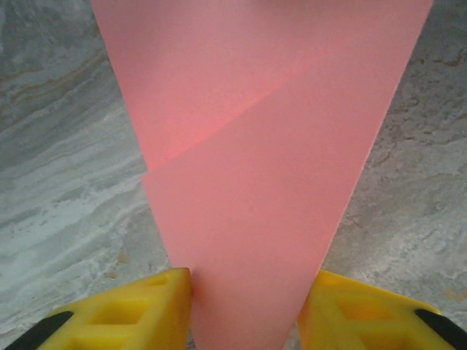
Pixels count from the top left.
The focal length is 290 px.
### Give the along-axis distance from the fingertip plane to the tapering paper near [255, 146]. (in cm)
Something like 2.7 cm.

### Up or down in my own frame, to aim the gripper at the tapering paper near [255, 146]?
It's up in the gripper's frame.

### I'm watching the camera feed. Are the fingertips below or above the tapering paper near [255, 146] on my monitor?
In the image, the fingertips are below the tapering paper near [255, 146].

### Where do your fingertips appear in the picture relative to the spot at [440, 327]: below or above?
The fingertips appear above the spot at [440, 327] in the picture.

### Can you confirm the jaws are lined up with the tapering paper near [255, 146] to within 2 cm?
no

